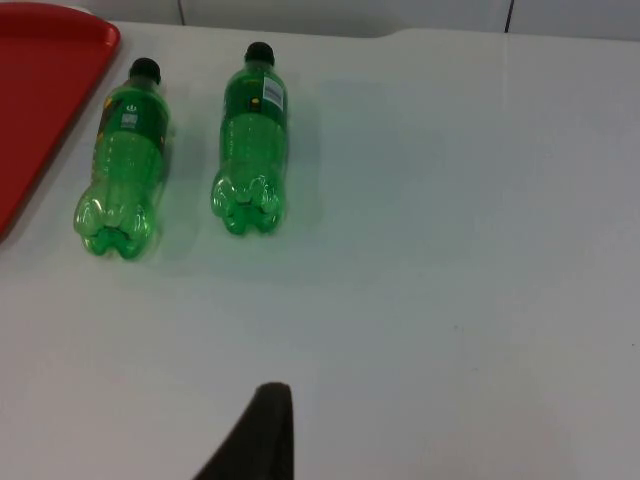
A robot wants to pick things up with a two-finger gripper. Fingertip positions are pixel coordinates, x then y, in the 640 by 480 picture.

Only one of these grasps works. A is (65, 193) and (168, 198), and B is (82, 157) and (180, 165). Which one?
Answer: B

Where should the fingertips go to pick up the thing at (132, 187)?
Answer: [[93, 141], [176, 139]]

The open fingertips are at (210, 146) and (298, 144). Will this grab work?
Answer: Yes

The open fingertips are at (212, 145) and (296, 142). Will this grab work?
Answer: Yes

